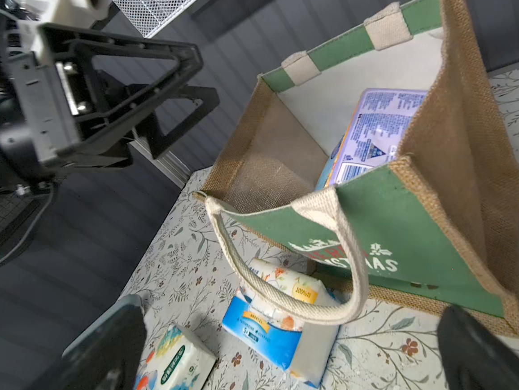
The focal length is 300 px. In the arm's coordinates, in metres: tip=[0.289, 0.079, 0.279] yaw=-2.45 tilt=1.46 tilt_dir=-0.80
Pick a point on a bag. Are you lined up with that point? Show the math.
Bag: at (425, 217)
Where the gripper would land if lowered straight down: below the image
Error right in the image ≈ 0.044 m
Error up in the image ≈ 0.088 m
Image right, in the arm's axes = (cos(yaw), sin(yaw)) = (cos(-2.45), sin(-2.45)) = (-0.770, -0.638)
Image up, in the arm's axes = (-sin(yaw), cos(yaw)) = (0.638, -0.770)
Move = error right × image right + error up × image up = 0.044 × (-0.770, -0.638) + 0.088 × (0.638, -0.770) = (0.022, -0.096) m
Goal = tip + move = (0.289, 0.079) + (0.022, -0.096) = (0.311, -0.017) m
Distance to move = √(0.022² + (-0.096)²) = 0.098 m
Lined up (within 0.02 m)? 0.098 ≥ 0.02, so no
